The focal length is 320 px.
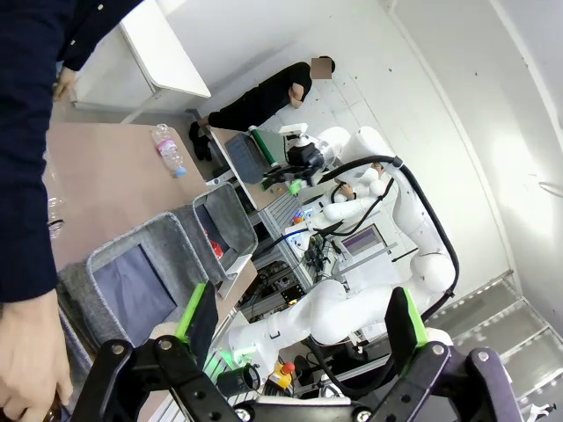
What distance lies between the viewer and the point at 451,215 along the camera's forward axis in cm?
312.9

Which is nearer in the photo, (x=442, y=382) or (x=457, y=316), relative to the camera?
(x=442, y=382)

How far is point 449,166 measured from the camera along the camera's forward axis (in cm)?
302.3

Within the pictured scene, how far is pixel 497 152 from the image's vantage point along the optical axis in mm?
2463

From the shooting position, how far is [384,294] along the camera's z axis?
2.697 ft

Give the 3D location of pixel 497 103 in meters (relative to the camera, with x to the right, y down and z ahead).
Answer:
(1.786, -0.930, 2.095)

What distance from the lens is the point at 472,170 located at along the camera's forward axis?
297.0 centimetres

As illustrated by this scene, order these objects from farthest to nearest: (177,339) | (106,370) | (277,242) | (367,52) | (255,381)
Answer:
(367,52) > (277,242) > (255,381) > (177,339) > (106,370)

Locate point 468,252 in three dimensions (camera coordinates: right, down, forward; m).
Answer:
(2.114, 0.419, 3.166)

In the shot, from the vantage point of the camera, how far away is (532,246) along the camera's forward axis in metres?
2.424

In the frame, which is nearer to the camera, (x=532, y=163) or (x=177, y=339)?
(x=177, y=339)

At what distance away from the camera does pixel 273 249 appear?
1.927 m

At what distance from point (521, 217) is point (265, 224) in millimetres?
2480

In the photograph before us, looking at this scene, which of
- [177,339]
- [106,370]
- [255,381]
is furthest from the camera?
[255,381]

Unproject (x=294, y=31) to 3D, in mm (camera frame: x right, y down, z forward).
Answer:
(127, -1806, 2764)

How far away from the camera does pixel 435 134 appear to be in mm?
2988

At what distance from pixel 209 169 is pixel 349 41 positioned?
6.437 ft

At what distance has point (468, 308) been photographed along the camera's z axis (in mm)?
3111

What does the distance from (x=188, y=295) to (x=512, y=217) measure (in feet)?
10.625

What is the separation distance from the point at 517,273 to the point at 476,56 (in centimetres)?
242.7

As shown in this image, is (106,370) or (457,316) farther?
(457,316)

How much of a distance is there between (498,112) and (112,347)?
9.642 feet

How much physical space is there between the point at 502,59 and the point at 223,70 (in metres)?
2.467
